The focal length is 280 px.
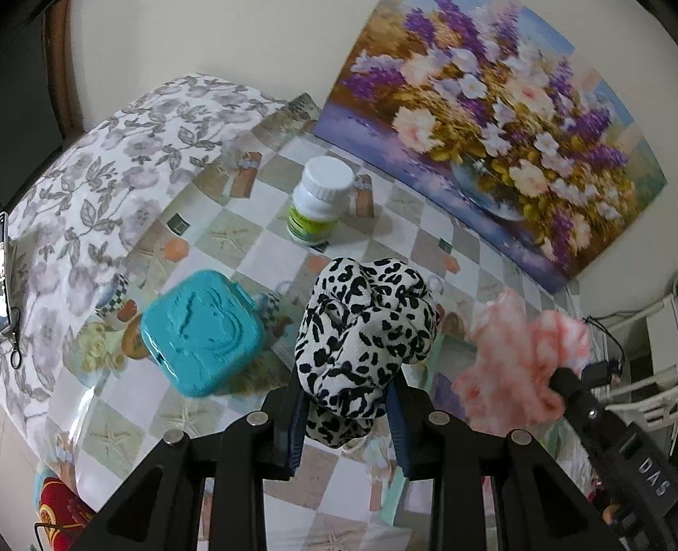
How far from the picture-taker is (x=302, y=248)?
338 millimetres

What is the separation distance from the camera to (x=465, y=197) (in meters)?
0.437

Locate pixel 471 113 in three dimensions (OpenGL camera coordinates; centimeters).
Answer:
(20.1, 25.4, -34.2)

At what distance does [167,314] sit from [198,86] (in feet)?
1.783

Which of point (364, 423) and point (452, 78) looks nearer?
point (364, 423)

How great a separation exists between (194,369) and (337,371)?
5.02 inches

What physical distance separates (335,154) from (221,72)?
0.364 meters

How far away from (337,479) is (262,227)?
303 mm

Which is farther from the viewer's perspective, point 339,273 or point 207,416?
point 207,416

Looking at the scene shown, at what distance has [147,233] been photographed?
10.36 inches

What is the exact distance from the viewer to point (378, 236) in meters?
0.385

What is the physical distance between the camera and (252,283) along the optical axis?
0.978 feet

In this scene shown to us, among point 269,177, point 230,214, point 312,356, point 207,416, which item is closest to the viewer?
point 312,356

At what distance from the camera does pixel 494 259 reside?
1.487 ft

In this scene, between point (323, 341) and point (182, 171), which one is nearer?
point (323, 341)

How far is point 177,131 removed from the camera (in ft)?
1.199

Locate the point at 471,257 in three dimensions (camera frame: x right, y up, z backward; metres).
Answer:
(0.221, 0.033, -0.430)

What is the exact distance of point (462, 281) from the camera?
0.398 metres

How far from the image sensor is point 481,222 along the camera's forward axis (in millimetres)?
454

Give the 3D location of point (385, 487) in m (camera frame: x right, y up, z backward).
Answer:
(0.050, -0.230, -0.236)

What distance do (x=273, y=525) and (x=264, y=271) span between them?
279 millimetres

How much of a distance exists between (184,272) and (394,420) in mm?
276

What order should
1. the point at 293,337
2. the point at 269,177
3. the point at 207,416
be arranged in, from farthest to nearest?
the point at 269,177
the point at 293,337
the point at 207,416
